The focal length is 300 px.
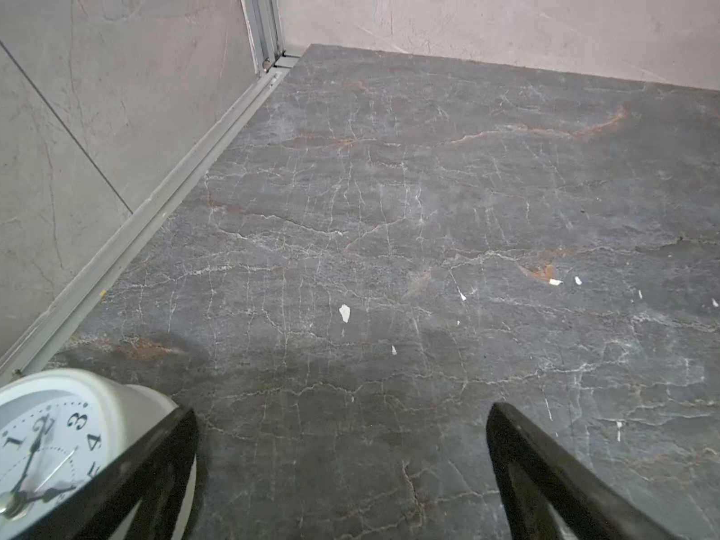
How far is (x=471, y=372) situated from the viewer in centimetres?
16.3

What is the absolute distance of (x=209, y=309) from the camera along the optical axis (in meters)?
0.179

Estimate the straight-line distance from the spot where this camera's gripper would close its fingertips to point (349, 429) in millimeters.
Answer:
57

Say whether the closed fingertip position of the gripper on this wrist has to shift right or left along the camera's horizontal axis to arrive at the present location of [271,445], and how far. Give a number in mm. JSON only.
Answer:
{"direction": "left", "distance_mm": 36}

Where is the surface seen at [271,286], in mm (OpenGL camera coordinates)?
(-56, -9, -187)

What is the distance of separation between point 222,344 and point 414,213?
150 mm

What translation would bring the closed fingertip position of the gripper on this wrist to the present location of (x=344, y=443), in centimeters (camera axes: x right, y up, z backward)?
(-0.1, -2.9, -4.9)

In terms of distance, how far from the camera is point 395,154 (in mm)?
257

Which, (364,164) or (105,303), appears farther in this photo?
(364,164)

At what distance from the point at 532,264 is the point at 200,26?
385mm

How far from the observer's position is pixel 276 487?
0.135 metres

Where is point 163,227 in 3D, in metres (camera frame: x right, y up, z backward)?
(-0.143, 0.029, -0.211)

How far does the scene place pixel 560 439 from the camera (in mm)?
148

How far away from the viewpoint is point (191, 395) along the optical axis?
0.153m

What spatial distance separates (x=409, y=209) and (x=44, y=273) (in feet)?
0.929

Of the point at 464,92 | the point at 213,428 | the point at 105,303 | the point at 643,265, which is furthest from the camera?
the point at 464,92

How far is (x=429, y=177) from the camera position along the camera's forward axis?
0.793ft

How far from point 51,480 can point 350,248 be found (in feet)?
0.540

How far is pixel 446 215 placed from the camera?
221 millimetres

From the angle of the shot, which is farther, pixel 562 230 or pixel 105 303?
pixel 562 230

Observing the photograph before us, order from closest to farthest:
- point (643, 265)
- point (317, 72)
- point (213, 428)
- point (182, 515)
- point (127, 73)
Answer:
point (182, 515) < point (213, 428) < point (643, 265) < point (127, 73) < point (317, 72)

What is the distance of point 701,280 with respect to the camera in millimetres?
196

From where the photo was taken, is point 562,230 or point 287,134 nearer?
point 562,230

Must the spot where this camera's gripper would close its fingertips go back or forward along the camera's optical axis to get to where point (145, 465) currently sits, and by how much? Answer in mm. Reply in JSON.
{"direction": "back", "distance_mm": 24}

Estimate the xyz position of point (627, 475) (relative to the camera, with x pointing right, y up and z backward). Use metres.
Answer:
(0.114, -0.082, -0.141)

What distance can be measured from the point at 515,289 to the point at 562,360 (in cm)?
4.2

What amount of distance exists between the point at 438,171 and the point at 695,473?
0.204 metres
